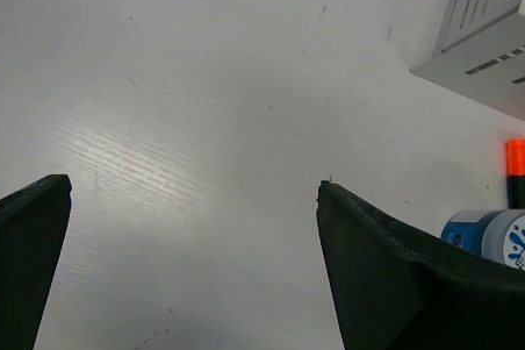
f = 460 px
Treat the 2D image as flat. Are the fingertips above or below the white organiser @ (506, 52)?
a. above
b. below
b.

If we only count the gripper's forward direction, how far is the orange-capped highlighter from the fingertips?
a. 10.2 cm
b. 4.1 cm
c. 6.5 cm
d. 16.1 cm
d.

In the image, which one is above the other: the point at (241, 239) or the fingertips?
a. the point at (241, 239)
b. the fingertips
b.

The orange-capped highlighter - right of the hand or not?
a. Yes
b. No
a.

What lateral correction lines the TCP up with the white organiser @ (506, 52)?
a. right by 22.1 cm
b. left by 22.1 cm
a.

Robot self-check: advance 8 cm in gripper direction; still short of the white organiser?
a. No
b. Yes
b.

